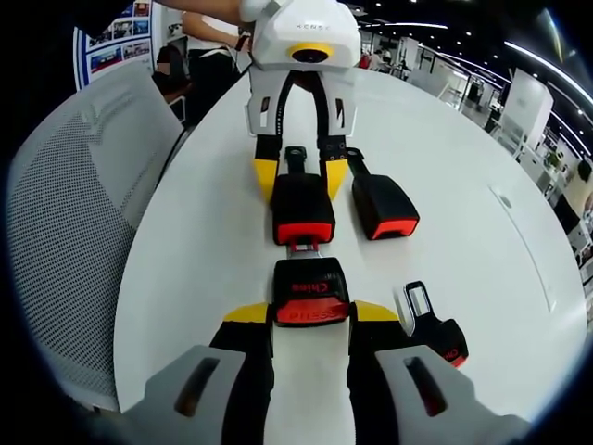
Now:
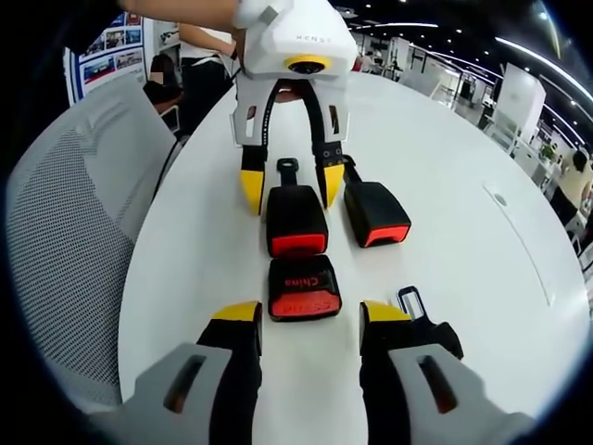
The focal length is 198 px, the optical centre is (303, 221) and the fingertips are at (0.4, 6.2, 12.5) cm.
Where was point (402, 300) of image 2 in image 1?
[409, 295]
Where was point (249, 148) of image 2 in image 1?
[263, 138]
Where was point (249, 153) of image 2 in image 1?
[263, 142]
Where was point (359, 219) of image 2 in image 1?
[367, 211]
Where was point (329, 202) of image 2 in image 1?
[331, 195]
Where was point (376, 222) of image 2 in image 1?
[384, 215]
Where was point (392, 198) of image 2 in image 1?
[400, 192]
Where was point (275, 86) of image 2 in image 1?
[287, 79]
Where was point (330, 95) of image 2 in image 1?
[337, 88]
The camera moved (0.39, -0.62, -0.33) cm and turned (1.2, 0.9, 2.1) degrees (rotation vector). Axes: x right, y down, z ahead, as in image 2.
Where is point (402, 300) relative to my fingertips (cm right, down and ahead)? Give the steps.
Same point in image 1: (409, 295)
Lens distortion: too large to triangulate
Depth by eye ≈ 13.6 cm
Right of the camera ≈ 8.0 cm
Down from the camera ≈ 6.4 cm
From the fingertips = (right, down, depth) - fingertips = (8.0, 6.4, 13.6) - (0.4, 6.2, 12.5) = (7.6, 0.2, 1.1) cm
Between the fingers? no
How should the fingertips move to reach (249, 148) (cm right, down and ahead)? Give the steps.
Same point in image 1: (263, 138)
Lens distortion: small
Without the rotation = (263, 138) rotated by (-1.2, -0.9, -2.1) degrees = (257, 144)
Shift in x = 257 - 249 = 8 px, too small to triangulate
Depth by eye ≈ 15.9 cm
Right of the camera ≈ -4.6 cm
Down from the camera ≈ -6.3 cm
From the fingertips = (right, down, depth) - fingertips = (-4.6, -6.3, 15.9) - (0.4, 6.2, 12.5) = (-5.0, -12.5, 3.4) cm
Between the fingers? no
